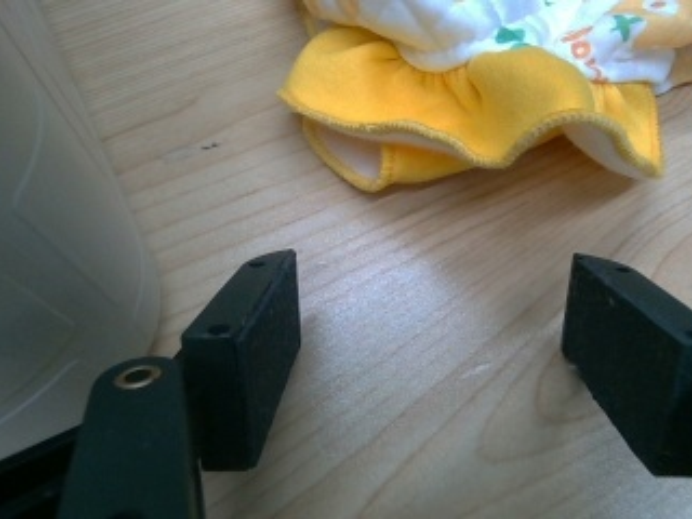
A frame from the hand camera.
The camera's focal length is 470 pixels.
- From the camera, how far is the surface at [630, 481] (centimeters)? Round it. Answer in JSON.
- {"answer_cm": 9}
- Could you work out the distance between the surface at [375, 184] and the surface at [537, 342] (centimeters)? Round it. Answer in JSON.
- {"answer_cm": 6}
- Where along the depth axis is the surface at [537, 342], counting from the camera (centimeters)? Round it. Answer in JSON.
- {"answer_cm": 10}
- Guess how far the surface at [398, 167] is from the lens. Measure in centimeters. Round it. Answer in JSON.
- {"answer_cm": 12}
- Looking at this photo, what's the depth of the surface at [195, 163] (centimeters)? Round it. Answer in JSON.
- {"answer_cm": 14}
- I need to know: is the surface at [375, 184] over 6 cm from the camera? Answer in JSON.
- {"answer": true}
- How long would a straight line from the surface at [630, 481] to the surface at [163, 271] be (centimeters)? Round it. Answer in JSON.
- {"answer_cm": 12}
- please estimate depth for the surface at [340, 154]
Measure in centimeters. Round it. Answer in JSON.
- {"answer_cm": 13}
